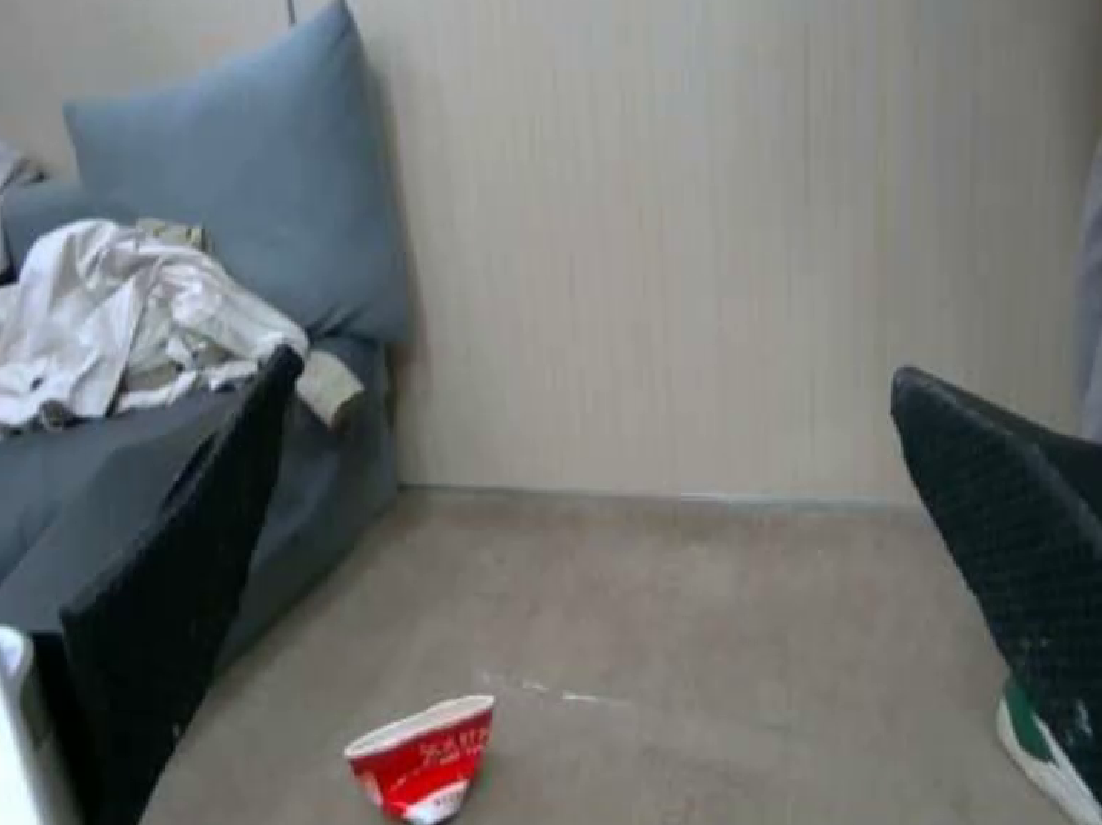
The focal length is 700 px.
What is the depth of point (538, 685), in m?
0.884
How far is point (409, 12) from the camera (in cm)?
116.7
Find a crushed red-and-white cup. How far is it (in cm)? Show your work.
Location: (416, 764)
Endpoints: (367, 793), (487, 742)
Apparent span = sqrt((487 - 367)^2 + (793 - 742)^2) = 130 px
Real span ≈ 13.1 cm
Distance = focal length * real span / apparent span = 700 * 13.1 / 130 = 70.5 cm
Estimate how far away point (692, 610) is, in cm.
96.0
